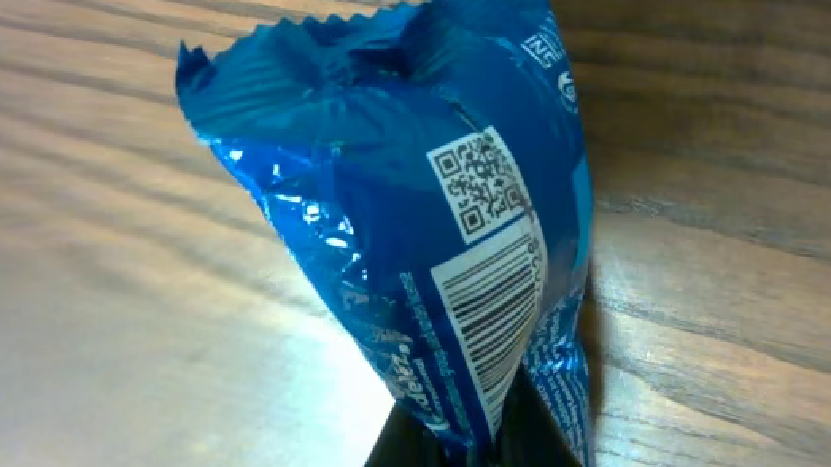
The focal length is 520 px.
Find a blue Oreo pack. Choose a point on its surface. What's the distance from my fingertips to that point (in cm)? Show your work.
Where the fingertips would meet: pixel (455, 408), depth ≈ 9.5 cm
Blue Oreo pack: pixel (388, 123), depth ≈ 6.2 cm
Ahead = object depth - fingertip depth = 6.2 - 9.5 = -3.3 cm
Right of the fingertips ≈ -0.8 cm
Down from the fingertips ≈ -4.6 cm
Straight-line distance = √(ahead² + right² + down²) = √((-3.3)² + (-0.8)² + (-4.6)²) = 5.7 cm
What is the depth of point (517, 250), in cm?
6.9
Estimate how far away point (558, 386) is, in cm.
10.8
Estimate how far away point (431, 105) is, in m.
0.066
